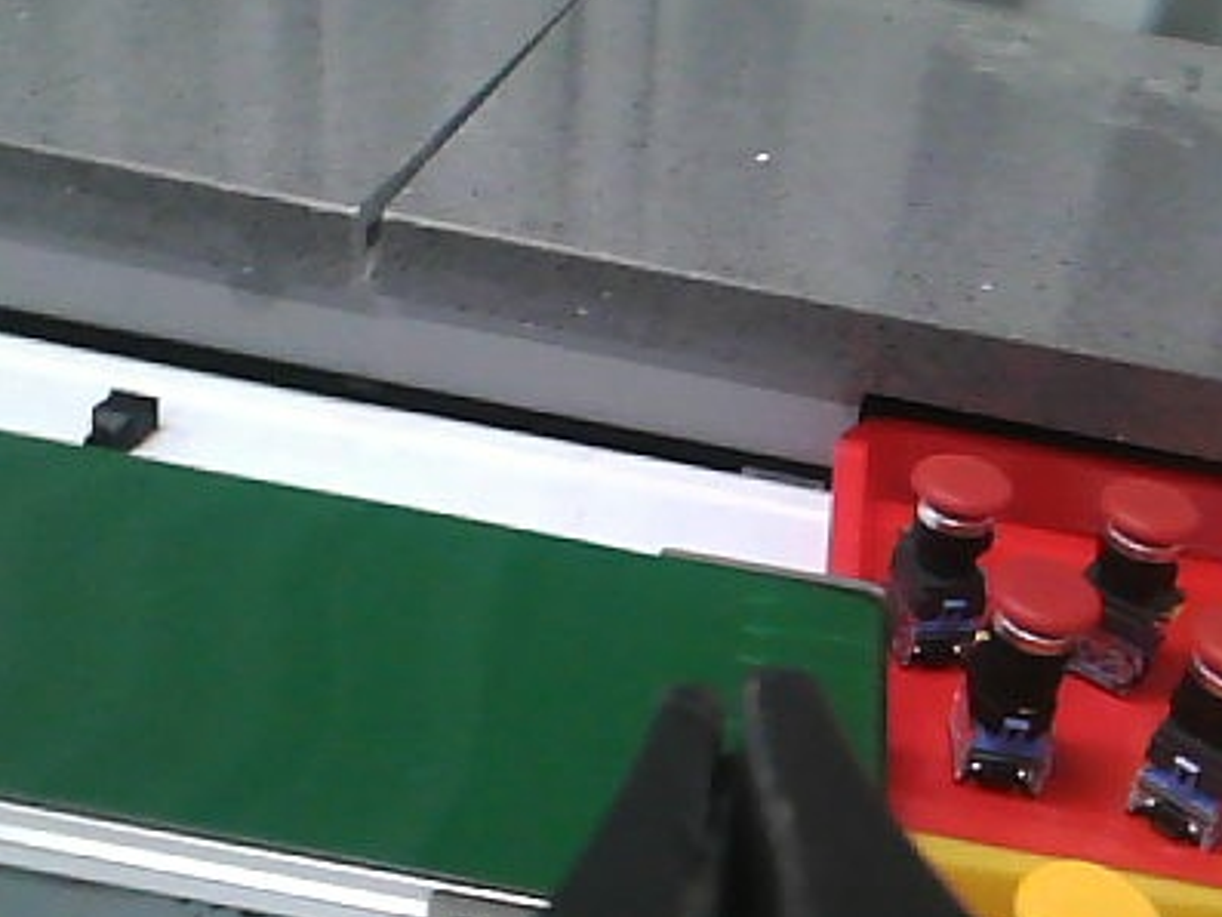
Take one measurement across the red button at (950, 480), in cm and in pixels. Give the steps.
True span: about 3.5 cm
Edge pixels: (919, 465), (1005, 507)
Span in the image = sqrt((1005 - 919)^2 + (507 - 465)^2) = 96 px
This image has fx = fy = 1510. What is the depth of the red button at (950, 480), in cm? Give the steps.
Distance = focal length * true span / span in the image = 1510 * 3.5 / 96 = 55.1 cm
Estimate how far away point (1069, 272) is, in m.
0.70
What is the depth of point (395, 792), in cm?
38.7
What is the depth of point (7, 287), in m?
0.69
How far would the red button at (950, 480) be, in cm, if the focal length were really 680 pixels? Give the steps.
Distance = focal length * true span / span in the image = 680 * 3.5 / 96 = 24.8 cm
